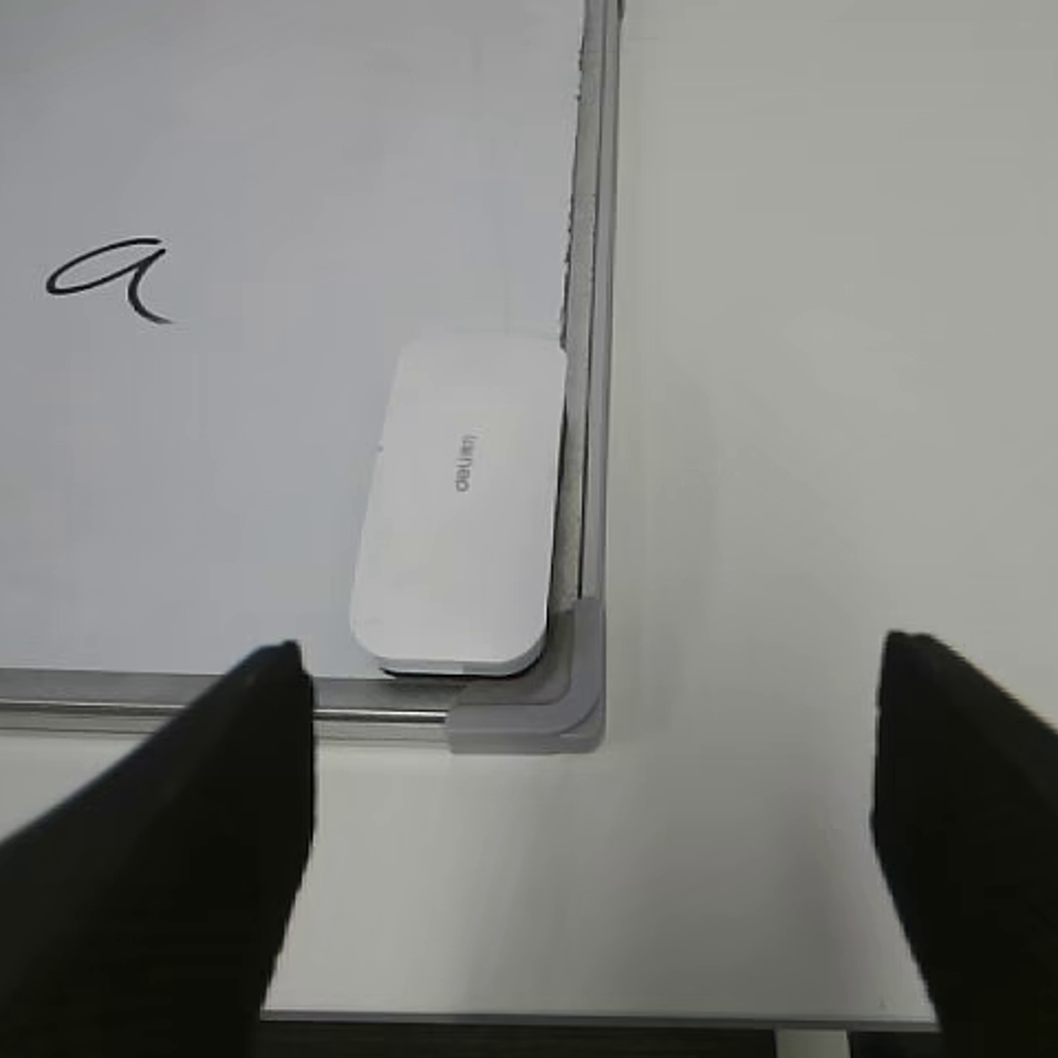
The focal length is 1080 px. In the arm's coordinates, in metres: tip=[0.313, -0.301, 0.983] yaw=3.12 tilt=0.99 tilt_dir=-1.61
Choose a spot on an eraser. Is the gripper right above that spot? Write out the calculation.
Eraser: pixel (459, 503)
Spot straight below the gripper: (568, 989)
Error right in the picture ≈ -0.035 m
Error up in the picture ≈ 0.147 m
Picture right, in the arm's axes = (cos(yaw), sin(yaw)) = (cos(3.12), sin(3.12)) = (-1.000, 0.022)
Picture up, in the arm's axes = (-sin(yaw), cos(yaw)) = (-0.022, -1.000)
Move = error right × picture right + error up × picture up = -0.035 × (-1.000, 0.022) + 0.147 × (-0.022, -1.000) = (0.032, -0.148) m
New position = tip + move = (0.313, -0.301) + (0.032, -0.148) = (0.345, -0.449) m
Length of the move = √(0.032² + (-0.148)²) = 0.151 m
Lined up (within 0.02 m)? 0.151 ≥ 0.02, so no
